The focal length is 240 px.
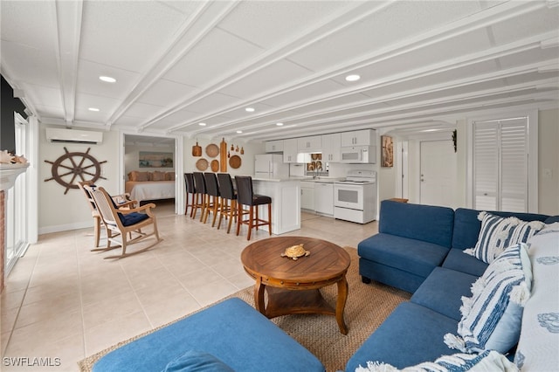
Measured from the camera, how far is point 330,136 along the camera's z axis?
19.6 feet

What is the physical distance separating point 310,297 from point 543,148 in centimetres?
382

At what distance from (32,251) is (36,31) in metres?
3.33

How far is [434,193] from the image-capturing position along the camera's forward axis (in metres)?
5.95

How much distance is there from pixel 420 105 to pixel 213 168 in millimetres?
5305

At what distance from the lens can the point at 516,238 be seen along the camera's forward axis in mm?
1772

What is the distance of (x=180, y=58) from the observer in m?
2.12

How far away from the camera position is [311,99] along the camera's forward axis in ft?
11.0

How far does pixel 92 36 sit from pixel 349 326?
2930mm

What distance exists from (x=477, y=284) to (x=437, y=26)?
1.70 meters

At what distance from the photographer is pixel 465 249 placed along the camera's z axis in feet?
7.23

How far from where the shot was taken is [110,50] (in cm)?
200

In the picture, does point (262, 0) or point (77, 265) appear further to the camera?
point (77, 265)

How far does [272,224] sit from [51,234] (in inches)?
163

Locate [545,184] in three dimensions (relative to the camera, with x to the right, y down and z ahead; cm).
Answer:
(363, -2, 328)

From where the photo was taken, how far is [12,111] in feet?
8.67

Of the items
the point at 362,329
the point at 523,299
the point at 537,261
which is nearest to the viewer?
the point at 523,299

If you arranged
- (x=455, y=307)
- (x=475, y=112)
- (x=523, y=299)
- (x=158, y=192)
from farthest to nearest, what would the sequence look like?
(x=158, y=192) → (x=475, y=112) → (x=455, y=307) → (x=523, y=299)

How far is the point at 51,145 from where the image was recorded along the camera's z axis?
182 inches

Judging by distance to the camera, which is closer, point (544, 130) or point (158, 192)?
point (544, 130)

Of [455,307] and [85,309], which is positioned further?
[85,309]

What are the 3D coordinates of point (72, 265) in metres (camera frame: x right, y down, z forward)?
(-2.57, 0.99, 2.97)

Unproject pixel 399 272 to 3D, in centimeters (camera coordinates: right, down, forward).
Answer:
(111, 79, 221)
